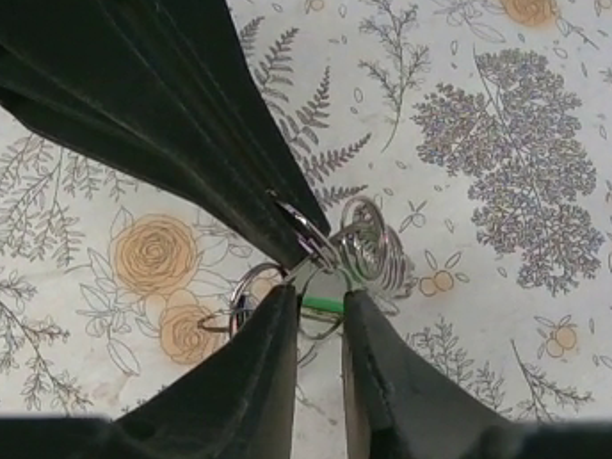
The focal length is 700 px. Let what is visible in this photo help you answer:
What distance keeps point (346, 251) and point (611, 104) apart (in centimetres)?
24.9

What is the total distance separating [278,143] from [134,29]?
3.6cm

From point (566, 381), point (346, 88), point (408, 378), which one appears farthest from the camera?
point (346, 88)

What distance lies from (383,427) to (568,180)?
0.949ft

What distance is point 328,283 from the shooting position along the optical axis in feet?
0.53

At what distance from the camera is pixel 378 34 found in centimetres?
36.3

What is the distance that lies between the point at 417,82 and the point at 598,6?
114mm

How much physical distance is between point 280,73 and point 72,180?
0.378ft

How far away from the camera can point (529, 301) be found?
318 millimetres

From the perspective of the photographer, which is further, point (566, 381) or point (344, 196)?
point (344, 196)

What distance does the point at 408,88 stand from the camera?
0.35m

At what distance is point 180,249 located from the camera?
0.32 m

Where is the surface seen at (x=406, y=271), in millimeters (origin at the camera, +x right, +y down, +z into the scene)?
(46, 19, 321)

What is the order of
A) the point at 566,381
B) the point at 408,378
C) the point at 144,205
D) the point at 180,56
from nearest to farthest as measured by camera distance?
the point at 408,378 → the point at 180,56 → the point at 566,381 → the point at 144,205

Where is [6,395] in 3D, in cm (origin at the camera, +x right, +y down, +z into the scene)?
(-12.9, 7.2, 30.2)

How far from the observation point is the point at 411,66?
35.7 centimetres

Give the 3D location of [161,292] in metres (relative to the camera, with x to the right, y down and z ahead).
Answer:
(-0.065, 0.029, 0.318)

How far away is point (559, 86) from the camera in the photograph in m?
0.35

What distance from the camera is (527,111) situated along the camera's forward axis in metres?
0.35

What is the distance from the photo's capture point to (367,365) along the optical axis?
3.98 inches

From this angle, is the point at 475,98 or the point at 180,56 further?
the point at 475,98

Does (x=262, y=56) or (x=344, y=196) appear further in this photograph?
(x=262, y=56)

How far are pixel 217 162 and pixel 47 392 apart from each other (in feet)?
0.69
